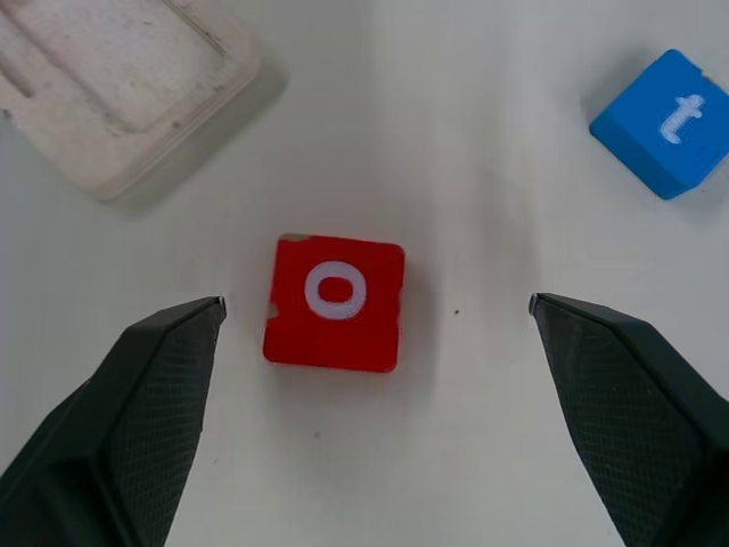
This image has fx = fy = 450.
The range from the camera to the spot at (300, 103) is 13 centimetres.
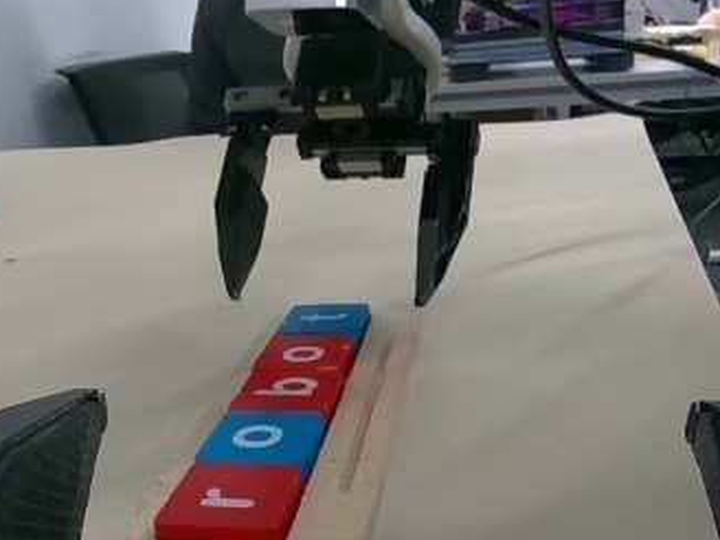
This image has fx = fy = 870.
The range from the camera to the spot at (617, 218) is 45 centimetres.
